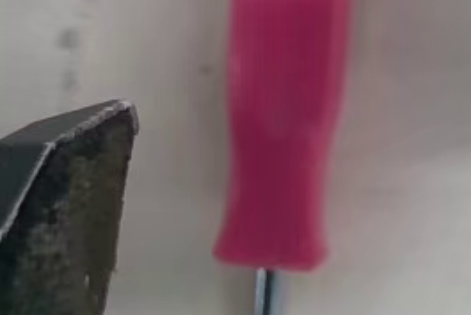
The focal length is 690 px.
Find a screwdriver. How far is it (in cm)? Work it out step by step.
Position in the image: (288, 100)
Edges: (230, 129), (331, 137)
Size in pixels = √((331 − 230)² + (137 − 129)²) = 101 px
True size ≈ 1.9 cm
Distance = focal length × true size / size in pixels = 690 × 1.9 / 101 = 13.0 cm
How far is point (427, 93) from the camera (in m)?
0.132
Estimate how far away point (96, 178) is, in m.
0.083
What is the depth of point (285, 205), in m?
0.124
